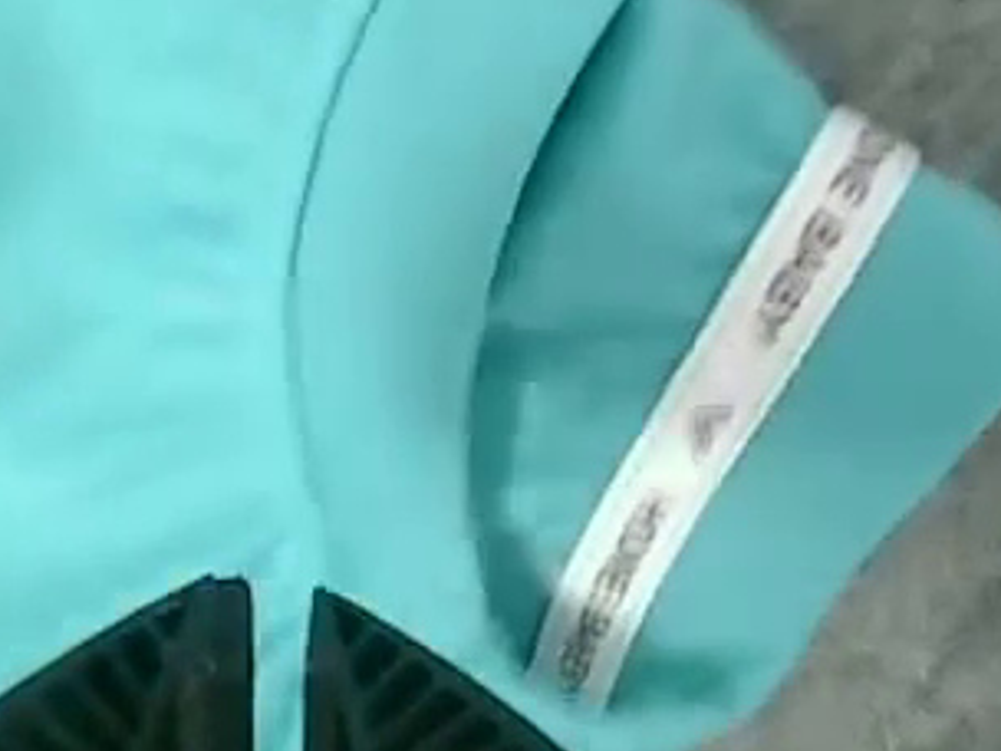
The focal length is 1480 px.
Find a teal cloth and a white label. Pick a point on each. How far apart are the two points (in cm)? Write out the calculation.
Teal cloth: pixel (255, 192), depth ≈ 15.5 cm
White label: pixel (798, 268), depth ≈ 16.1 cm
Difference across the image ≈ 5.9 cm
Depth difference = 16.1 − 15.5 = 0.6 cm
Total distance = √(difference across the image² + depth difference²) = √(5.9² + 0.6²) = 5.9 cm
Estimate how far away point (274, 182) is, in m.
0.154
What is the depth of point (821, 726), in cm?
19.0
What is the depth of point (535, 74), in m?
0.155
